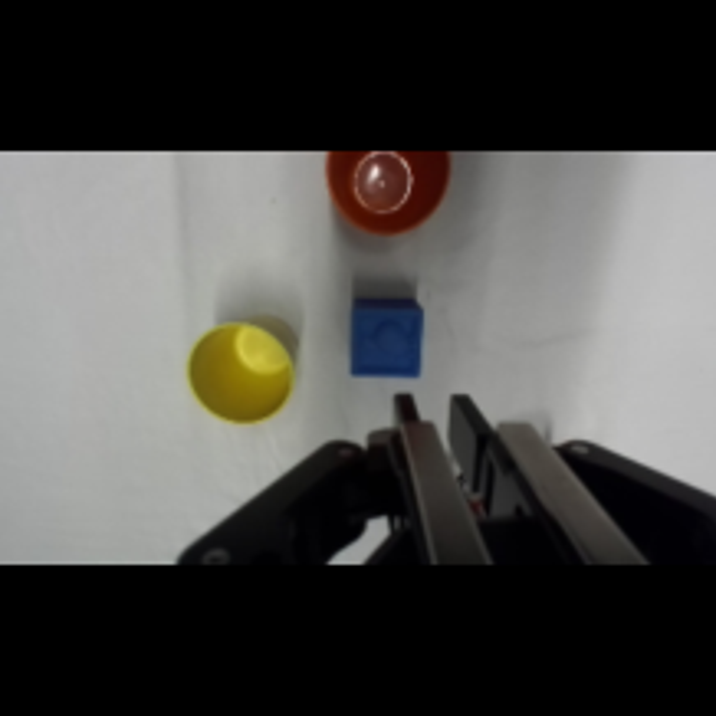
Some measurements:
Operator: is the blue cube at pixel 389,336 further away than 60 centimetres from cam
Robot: No
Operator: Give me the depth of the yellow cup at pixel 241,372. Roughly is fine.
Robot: 36 centimetres
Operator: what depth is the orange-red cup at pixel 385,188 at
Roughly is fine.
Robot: 33 centimetres
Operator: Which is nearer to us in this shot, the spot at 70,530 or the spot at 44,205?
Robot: The spot at 44,205
